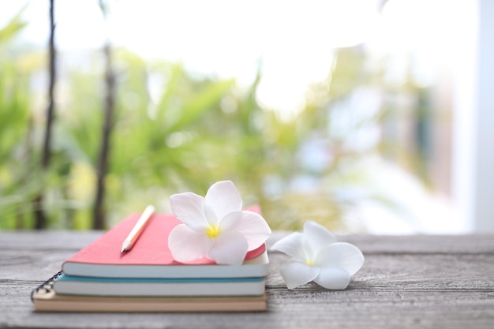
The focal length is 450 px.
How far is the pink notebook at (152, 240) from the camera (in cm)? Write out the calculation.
Opposite edges: (62, 264), (268, 262)
Physical size ≈ 19.8 cm
Size in the image = sqrt((268 - 62)^2 + (264 - 262)^2) = 206 px
Depth = focal length * physical size / size in the image = 450 * 19.8 / 206 = 43.3 cm
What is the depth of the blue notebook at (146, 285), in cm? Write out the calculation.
Opposite edges: (53, 285), (264, 288)
Physical size ≈ 20.3 cm
Size in the image = sqrt((264 - 53)^2 + (288 - 285)^2) = 211 px
Depth = focal length * physical size / size in the image = 450 * 20.3 / 211 = 43.3 cm
